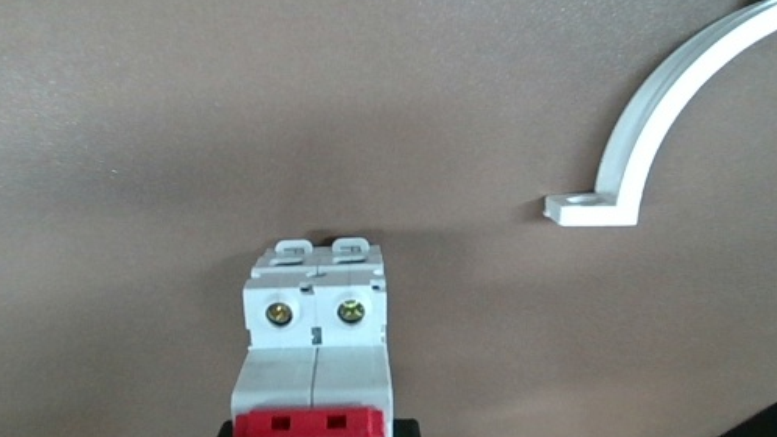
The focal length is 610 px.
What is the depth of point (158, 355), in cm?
21.0
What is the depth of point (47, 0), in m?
0.180
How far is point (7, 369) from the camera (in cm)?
21.4
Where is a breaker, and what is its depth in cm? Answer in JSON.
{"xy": [312, 401], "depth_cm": 13.4}
